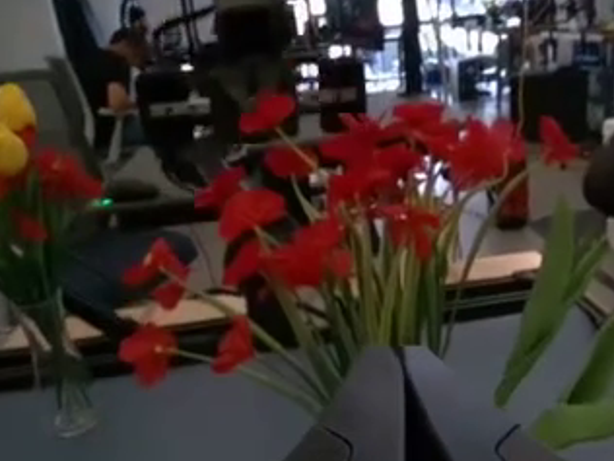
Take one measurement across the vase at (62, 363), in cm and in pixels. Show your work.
True span ≈ 5.3 cm
Edge pixels: (34, 374), (81, 356)
Span in pixels = √((81 − 34)² + (374 − 356)²) = 50 px
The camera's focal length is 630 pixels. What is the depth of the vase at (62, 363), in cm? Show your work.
Depth = focal length × true span / span in pixels = 630 × 5.3 / 50 = 66.8 cm
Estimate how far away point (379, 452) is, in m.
0.07
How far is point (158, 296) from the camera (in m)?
0.36
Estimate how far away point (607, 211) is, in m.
0.30
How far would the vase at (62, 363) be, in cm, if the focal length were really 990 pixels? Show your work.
Depth = focal length × true span / span in pixels = 990 × 5.3 / 50 = 104.9 cm
